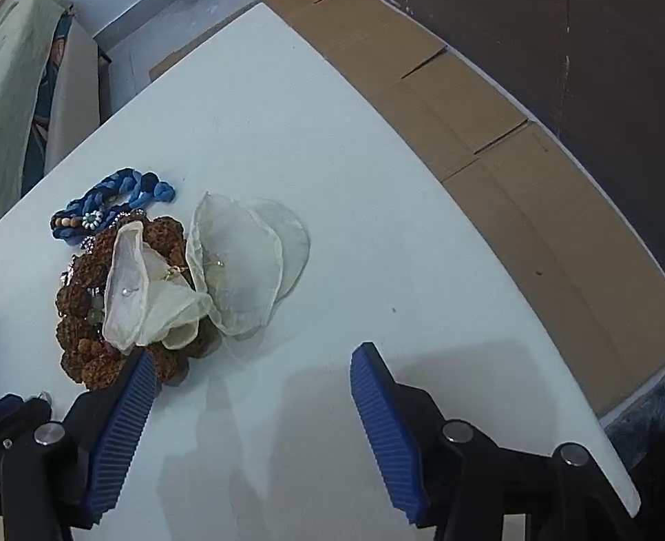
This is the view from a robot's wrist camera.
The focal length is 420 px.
depth at the spot at pixel (176,44) (mm): 1222
the spot at pixel (549,206) observed depth (mm): 599
front-most of the spot at pixel (257,427), the spot at pixel (176,182): spot at pixel (257,427)
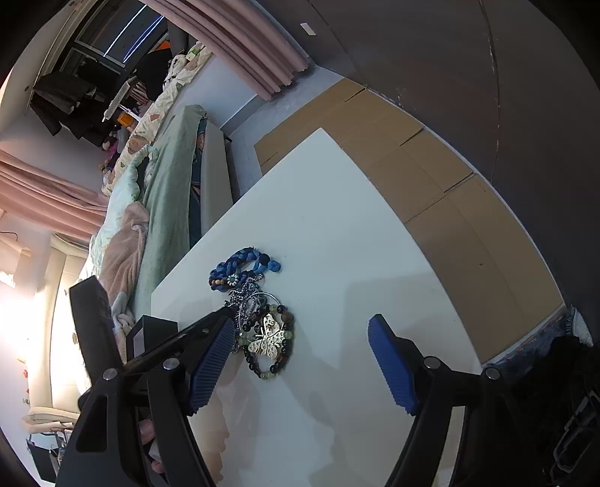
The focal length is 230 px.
depth at the spot at pixel (281,243) (mm): 232
the spot at pixel (296,171) observed depth (mm): 253
front-most of the spot at pixel (182,250), the spot at pixel (315,399): spot at pixel (315,399)
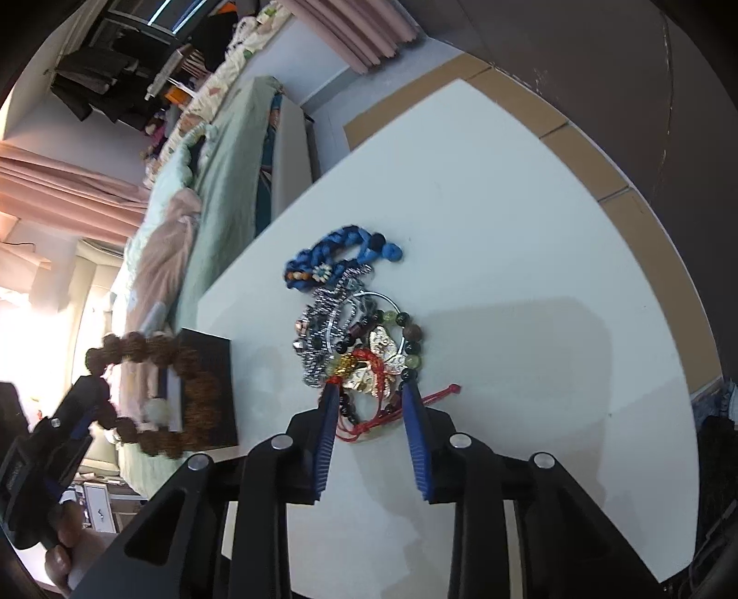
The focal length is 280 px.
depth at the spot at pixel (598,239) (mm): 97
the spot at pixel (496,383) observed depth (mm): 119
front-most of the spot at pixel (572,116), the spot at pixel (249,461): spot at pixel (249,461)
